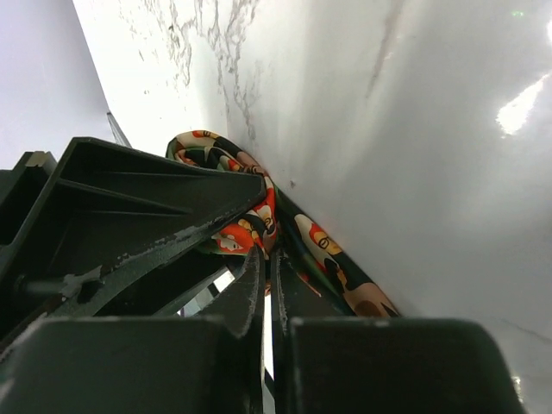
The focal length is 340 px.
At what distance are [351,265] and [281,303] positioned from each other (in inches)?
1.72

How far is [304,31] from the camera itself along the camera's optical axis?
3.88 inches

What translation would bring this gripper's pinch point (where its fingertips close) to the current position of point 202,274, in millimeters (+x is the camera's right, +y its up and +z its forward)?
(-32, -11, 11)

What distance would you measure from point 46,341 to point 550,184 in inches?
3.10

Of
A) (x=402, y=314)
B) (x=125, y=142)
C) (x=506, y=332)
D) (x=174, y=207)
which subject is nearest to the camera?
(x=506, y=332)

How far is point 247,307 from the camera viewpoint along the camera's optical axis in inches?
3.25

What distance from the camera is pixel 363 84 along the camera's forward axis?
3.44 inches

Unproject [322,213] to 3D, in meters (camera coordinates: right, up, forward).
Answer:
(0.018, -0.002, 0.128)

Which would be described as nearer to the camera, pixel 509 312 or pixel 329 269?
pixel 509 312

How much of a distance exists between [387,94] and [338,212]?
0.047m

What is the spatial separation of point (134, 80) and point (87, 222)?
253 mm

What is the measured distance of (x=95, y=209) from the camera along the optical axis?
0.133 metres

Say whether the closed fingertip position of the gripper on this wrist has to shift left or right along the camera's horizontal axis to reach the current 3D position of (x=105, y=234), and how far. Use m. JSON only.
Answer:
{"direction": "left", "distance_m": 0.063}

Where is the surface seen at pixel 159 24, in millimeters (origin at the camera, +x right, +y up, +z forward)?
(-70, 113, 206)

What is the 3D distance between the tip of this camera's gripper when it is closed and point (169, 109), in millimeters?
168

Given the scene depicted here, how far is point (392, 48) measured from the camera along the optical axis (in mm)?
76

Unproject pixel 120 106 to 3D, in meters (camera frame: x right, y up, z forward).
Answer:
(-0.224, 0.147, 0.486)

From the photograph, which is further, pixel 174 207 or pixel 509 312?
pixel 174 207

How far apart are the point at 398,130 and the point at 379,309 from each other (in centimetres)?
6.0

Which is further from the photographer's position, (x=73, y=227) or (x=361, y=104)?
(x=73, y=227)

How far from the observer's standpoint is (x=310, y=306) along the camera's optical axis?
8.3cm

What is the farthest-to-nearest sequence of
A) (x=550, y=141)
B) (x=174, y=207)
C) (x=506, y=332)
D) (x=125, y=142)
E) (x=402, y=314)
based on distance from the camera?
(x=125, y=142) → (x=174, y=207) → (x=402, y=314) → (x=506, y=332) → (x=550, y=141)

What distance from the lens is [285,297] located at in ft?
0.293

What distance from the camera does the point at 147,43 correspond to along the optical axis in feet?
0.805

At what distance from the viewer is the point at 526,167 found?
0.062m

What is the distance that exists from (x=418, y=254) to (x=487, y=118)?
4.2 cm

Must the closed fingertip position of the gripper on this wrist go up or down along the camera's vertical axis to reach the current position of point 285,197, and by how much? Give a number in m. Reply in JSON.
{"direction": "up", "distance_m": 0.025}
